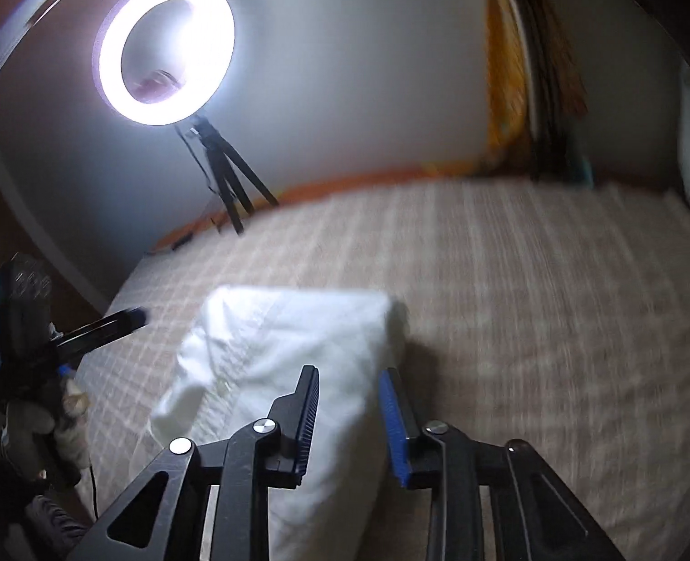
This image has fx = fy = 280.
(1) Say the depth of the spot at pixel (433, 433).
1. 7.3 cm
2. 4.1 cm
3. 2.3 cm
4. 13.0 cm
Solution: 1
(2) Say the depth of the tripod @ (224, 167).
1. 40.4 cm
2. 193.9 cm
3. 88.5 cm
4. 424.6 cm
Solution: 1
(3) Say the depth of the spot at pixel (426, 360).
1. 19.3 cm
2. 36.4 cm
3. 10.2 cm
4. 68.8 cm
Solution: 1
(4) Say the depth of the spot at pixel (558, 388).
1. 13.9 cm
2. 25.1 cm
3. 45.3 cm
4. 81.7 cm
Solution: 1
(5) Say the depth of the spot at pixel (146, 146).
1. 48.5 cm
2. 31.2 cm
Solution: 1
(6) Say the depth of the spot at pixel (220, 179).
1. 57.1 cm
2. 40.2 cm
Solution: 2
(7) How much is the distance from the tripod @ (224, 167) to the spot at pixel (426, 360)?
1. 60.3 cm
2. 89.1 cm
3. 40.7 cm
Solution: 3
